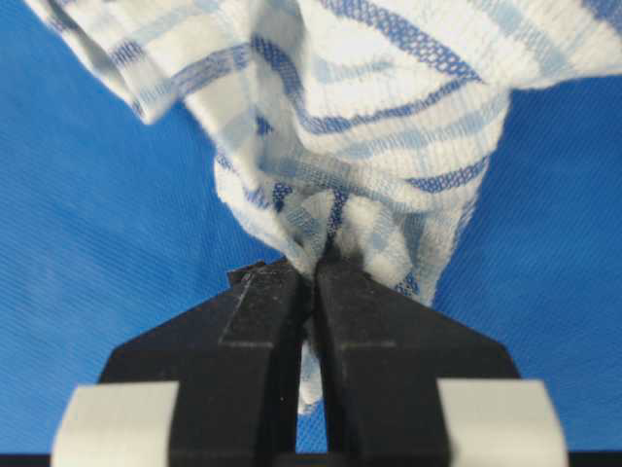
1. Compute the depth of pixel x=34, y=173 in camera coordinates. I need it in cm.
Close to 18.4 centimeters.
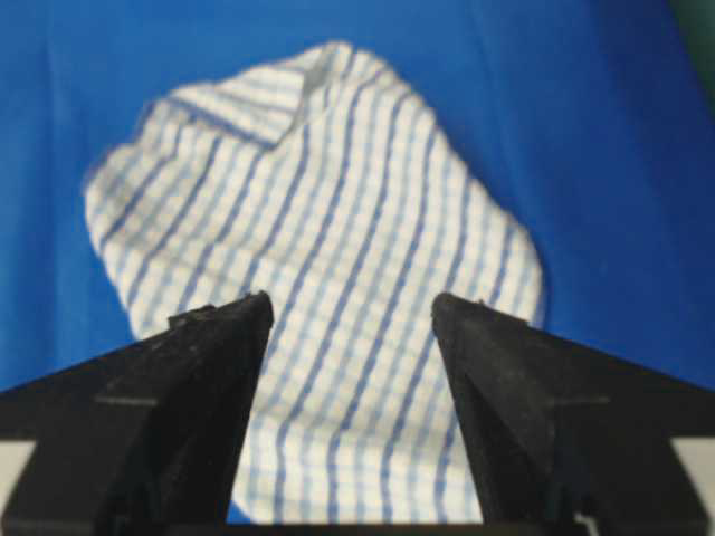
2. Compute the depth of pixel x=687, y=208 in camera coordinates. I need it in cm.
Close to 44.4 centimeters.
